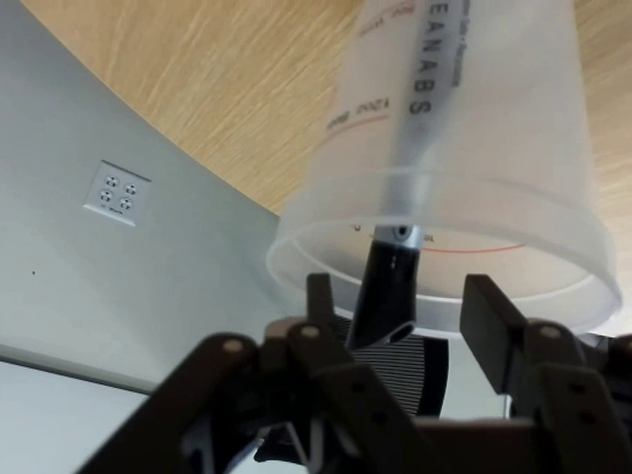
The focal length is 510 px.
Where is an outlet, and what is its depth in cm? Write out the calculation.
Position in the image: (119, 187)
Edge pixels: (92, 183), (144, 204)
Size in the image = √((144 - 92)² + (204 - 183)²) = 56 px
Physical size ≈ 12.3 cm
Distance from the camera = focal length · physical size / size in the image = 510 · 12.3 / 56 = 112.0 cm
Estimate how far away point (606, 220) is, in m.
0.305
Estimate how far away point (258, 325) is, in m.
1.307
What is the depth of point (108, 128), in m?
1.189
